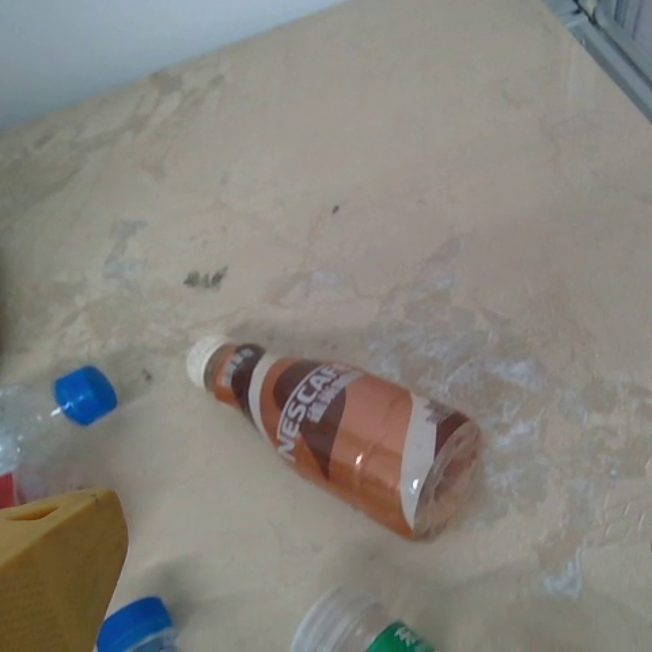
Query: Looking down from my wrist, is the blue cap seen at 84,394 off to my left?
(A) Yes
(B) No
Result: (A)
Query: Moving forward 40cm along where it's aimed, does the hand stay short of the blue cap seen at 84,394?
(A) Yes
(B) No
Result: (B)
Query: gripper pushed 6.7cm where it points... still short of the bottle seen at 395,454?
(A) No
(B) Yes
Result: (B)
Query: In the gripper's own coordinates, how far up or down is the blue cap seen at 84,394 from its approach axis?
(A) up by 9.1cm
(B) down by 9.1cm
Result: (B)
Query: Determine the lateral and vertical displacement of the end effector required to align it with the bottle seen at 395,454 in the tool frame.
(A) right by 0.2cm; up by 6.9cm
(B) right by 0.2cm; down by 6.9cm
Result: (B)
